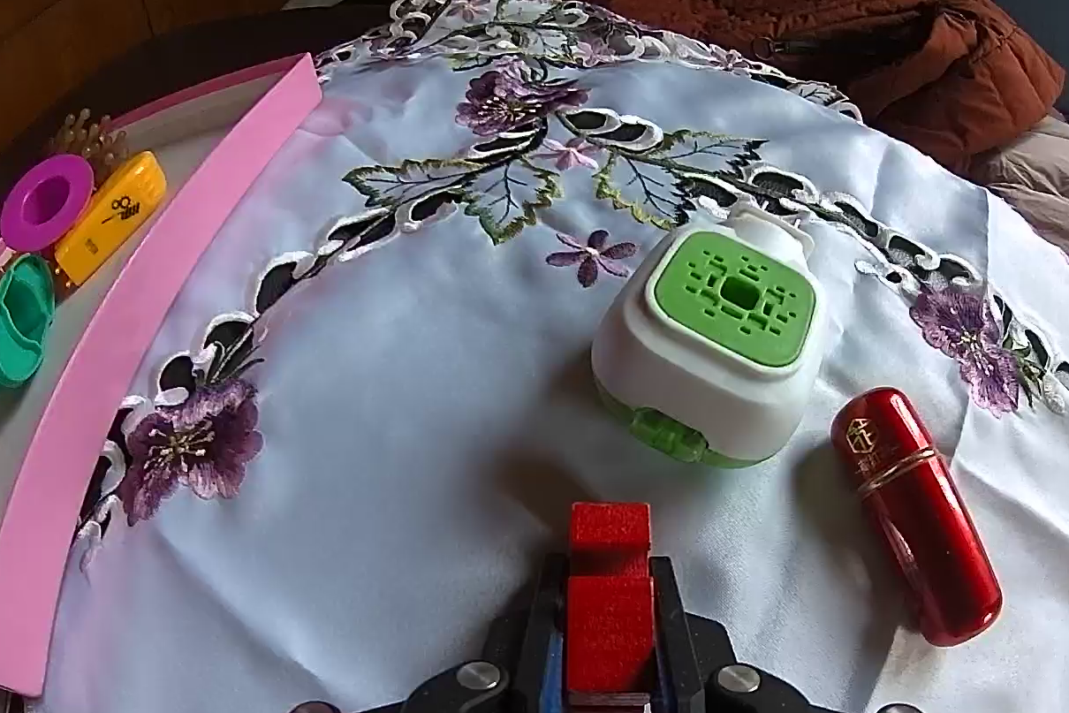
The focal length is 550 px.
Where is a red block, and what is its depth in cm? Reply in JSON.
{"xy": [608, 591], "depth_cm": 10.2}
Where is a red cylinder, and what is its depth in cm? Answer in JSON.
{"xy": [917, 511], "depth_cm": 12.3}
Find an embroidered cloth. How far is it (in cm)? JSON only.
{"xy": [387, 388], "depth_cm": 14.3}
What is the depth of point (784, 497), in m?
0.141
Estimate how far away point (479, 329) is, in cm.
15.5
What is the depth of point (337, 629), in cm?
11.1
